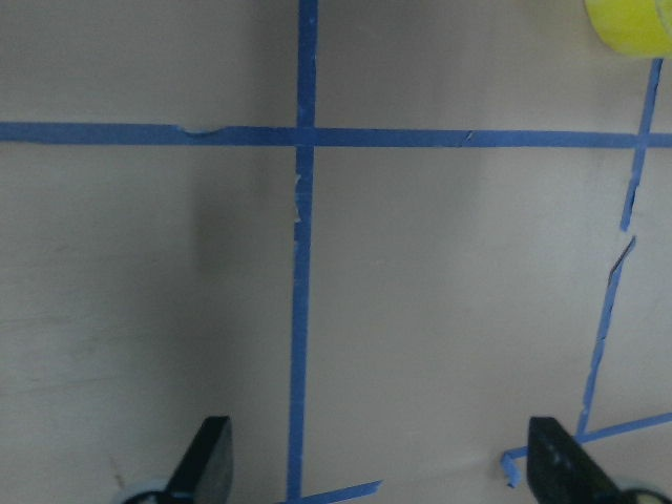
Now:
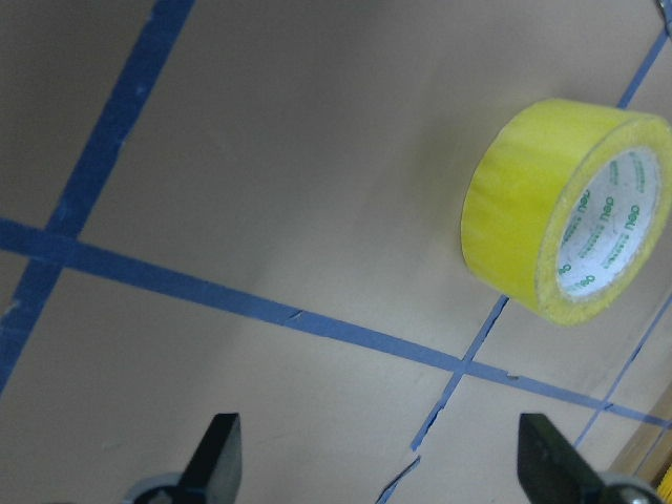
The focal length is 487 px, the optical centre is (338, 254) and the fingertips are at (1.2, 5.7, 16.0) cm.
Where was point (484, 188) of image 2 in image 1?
out of view
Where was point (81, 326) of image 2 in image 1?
[336, 181]
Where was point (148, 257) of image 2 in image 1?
[357, 125]
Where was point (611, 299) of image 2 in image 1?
out of view
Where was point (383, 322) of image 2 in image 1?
[546, 122]
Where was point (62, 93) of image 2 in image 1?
[275, 42]
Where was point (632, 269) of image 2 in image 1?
out of view
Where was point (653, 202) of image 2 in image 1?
out of view
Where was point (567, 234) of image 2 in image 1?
out of view
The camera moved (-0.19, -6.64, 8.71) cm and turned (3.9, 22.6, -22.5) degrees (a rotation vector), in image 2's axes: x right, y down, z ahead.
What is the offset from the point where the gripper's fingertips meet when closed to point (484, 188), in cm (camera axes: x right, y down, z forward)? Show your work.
Match in image 1: out of view, so can't triangulate
Depth by eye: about 24.5 cm
Right of the camera = (x - centre x) * depth / focal length = (484 - 338) * 24.5 / 487 = 7.3 cm
Down from the camera = (y - centre y) * depth / focal length = (188 - 254) * 24.5 / 487 = -3.3 cm
Offset = (right, down, depth) - fingertips = (7.3, -3.3, 24.5) - (1.2, 5.7, 16.0) = (6.1, -9.0, 8.5) cm
Is that point where the fingertips would close? no
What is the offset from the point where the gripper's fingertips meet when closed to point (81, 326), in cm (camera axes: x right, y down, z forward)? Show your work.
Match in image 1: (336, 181)
Lens distortion: small
Corrected for the turn = (336, 181) rotated by (-3.9, -22.6, 22.5) degrees = (164, 176)
Shift in y = 176 - 326 = -150 px
Pixels from centre = 176 - 254 = -78 px
Depth = (focal length * move down - pixels from centre * move ahead) / shift = (487 * (-6.64) - (-78) * 8.71) / (-150) = (-3233.68 - (-679.38)) / (-150) = -2554.3 / (-150) = 17.0 cm
Right of the camera = (x - centre x) * depth / focal length = (81 - 338) * 17.0 / 487 = -9.0 cm
Down from the camera = (y - centre y) * depth / focal length = (326 - 254) * 17.0 / 487 = 2.5 cm
Offset = (right, down, depth) - fingertips = (-9.0, 2.5, 17.0) - (1.2, 5.7, 16.0) = (-10.2, -3.2, 1.0) cm
Is that point where the fingertips would close? no
